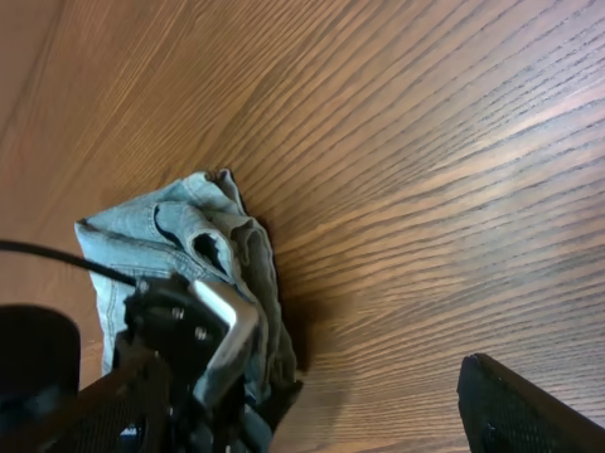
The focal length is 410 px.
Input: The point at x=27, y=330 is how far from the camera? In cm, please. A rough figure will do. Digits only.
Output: 18
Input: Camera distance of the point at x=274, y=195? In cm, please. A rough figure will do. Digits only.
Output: 32
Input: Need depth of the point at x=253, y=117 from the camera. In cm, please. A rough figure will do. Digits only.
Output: 32
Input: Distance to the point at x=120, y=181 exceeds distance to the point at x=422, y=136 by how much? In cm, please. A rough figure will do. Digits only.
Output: 23
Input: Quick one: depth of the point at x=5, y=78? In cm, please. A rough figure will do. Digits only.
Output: 56
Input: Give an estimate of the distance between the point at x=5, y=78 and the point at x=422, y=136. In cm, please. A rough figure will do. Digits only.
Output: 59
